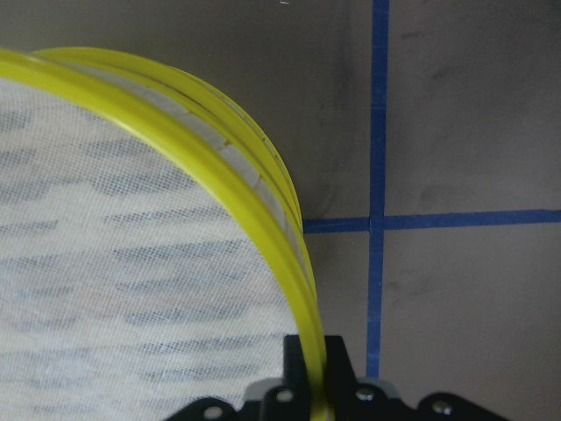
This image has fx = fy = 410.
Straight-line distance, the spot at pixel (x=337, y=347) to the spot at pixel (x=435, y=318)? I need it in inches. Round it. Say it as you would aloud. Seven inches.
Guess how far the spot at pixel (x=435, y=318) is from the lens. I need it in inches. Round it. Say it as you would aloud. Twelve inches.
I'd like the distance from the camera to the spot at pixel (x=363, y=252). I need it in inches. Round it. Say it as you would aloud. Eleven inches.
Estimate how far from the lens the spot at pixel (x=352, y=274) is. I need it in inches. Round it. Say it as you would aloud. Eleven inches.
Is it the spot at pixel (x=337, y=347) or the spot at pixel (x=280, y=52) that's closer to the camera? The spot at pixel (x=337, y=347).
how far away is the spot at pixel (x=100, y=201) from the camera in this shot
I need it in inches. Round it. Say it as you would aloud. Six inches.
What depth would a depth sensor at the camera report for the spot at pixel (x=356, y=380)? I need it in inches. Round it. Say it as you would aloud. Five inches.
